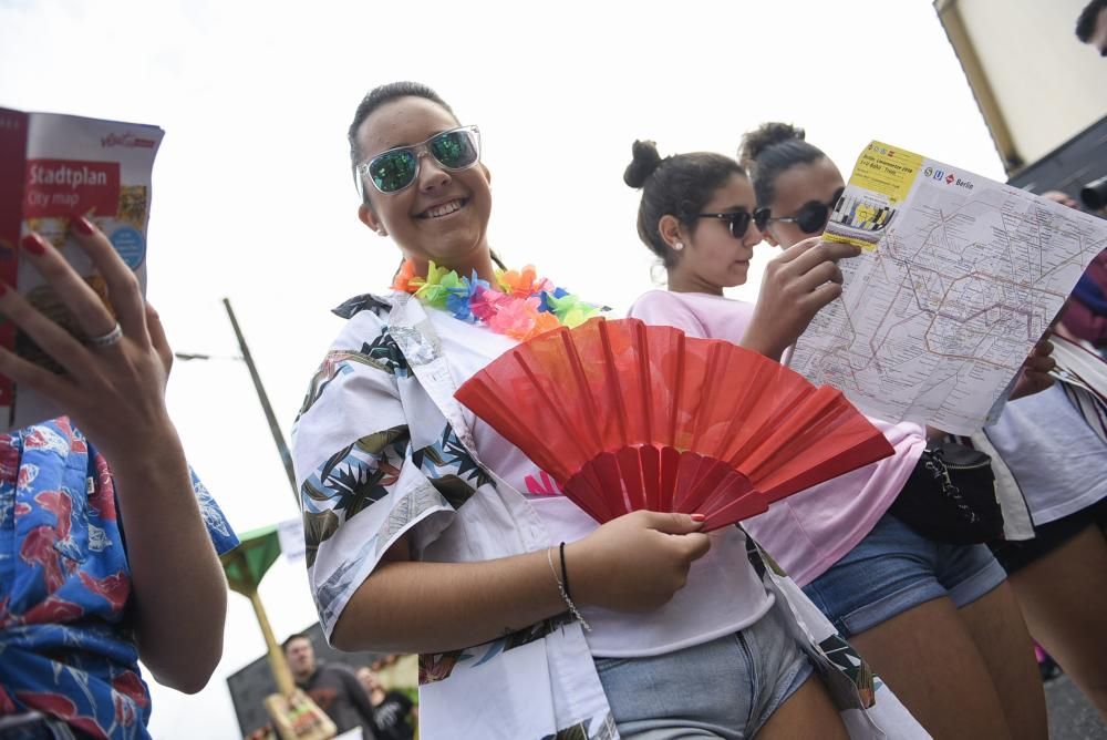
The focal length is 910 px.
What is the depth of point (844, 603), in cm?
100.0
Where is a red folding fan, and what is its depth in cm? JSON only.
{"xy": [669, 422], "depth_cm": 81.5}
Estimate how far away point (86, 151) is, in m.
0.627
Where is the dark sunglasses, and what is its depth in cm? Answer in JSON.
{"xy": [409, 157], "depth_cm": 102.5}
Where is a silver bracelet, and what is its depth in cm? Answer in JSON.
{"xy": [562, 591], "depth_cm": 74.8}
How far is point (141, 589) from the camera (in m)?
0.760
